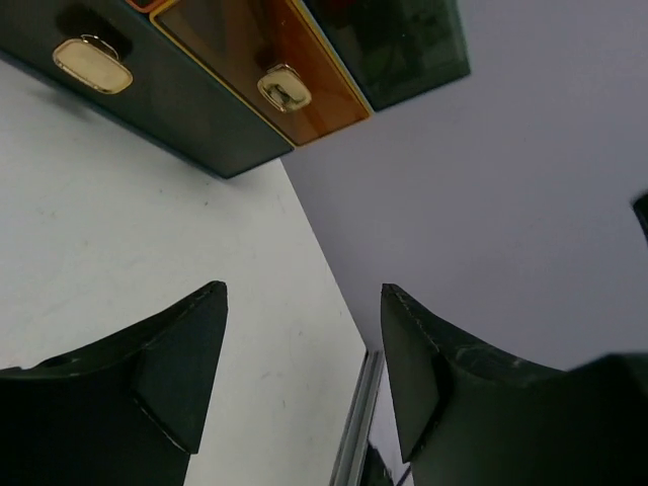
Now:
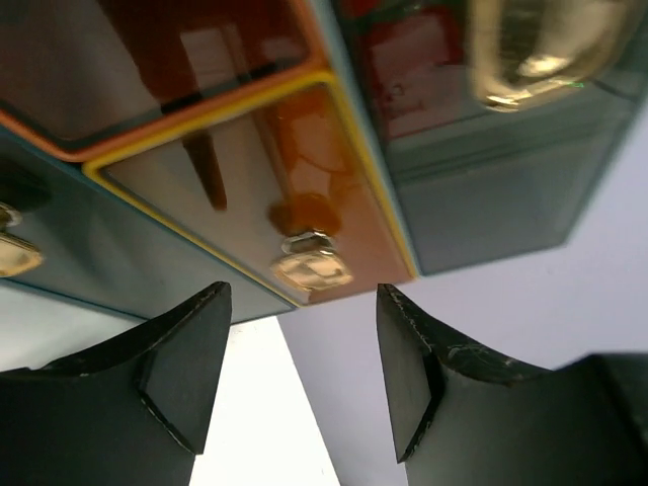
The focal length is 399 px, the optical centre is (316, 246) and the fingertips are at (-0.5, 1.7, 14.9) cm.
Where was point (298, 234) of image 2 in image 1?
[272, 67]
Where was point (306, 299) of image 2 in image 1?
[298, 136]
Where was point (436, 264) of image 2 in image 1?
[383, 100]
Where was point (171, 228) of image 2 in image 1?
[196, 61]
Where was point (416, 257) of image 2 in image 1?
[364, 92]
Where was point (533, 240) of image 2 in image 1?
[447, 70]
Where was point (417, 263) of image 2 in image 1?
[367, 100]
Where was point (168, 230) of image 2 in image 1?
[196, 65]
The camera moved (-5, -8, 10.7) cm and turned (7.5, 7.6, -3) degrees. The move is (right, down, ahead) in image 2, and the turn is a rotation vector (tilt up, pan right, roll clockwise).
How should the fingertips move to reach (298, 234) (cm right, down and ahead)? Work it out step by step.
Match in image 1: (272, 67)
Lens distortion: small
Without the rotation = (272, 67) rotated by (-7.5, -7.6, 3) degrees = (229, 120)
Shift in y = 120 - 234 = -114 px
Pixels from centre = 120 - 246 = -126 px
Depth = (focal length * move down - pixels from centre * move ahead) / shift = (399 * (-8) - (-126) * 10.7) / (-114) = (-3192 - (-1348.2)) / (-114) = -1843.8 / (-114) = 16.2 cm
Right of the camera = (x - centre x) * depth / focal length = (298 - 316) * 16.2 / 399 = -0.7 cm
Down from the camera = (y - centre y) * depth / focal length = (234 - 246) * 16.2 / 399 = -0.5 cm
From the fingertips = (right, down, depth) - fingertips = (-0.7, -0.5, 16.2) - (-0.5, 1.7, 14.9) = (-0.2, -2.2, 1.3) cm
Would closing now pinch that exact spot? no
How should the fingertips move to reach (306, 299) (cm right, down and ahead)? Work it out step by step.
Match in image 1: (298, 136)
Lens distortion: small
Without the rotation = (298, 136) rotated by (-7.5, -7.6, 3) degrees = (250, 187)
Shift in y = 187 - 299 = -112 px
Pixels from centre = 187 - 246 = -59 px
Depth = (focal length * move down - pixels from centre * move ahead) / shift = (399 * (-8) - (-59) * 10.7) / (-112) = (-3192 - (-631.3)) / (-112) = -2560.7 / (-112) = 22.9 cm
Right of the camera = (x - centre x) * depth / focal length = (306 - 316) * 22.9 / 399 = -0.6 cm
Down from the camera = (y - centre y) * depth / focal length = (299 - 246) * 22.9 / 399 = 3.0 cm
From the fingertips = (right, down, depth) - fingertips = (-0.6, 3.0, 22.9) - (-0.5, 1.7, 14.9) = (-0.1, 1.3, 8.0) cm
Would closing now pinch that exact spot? no
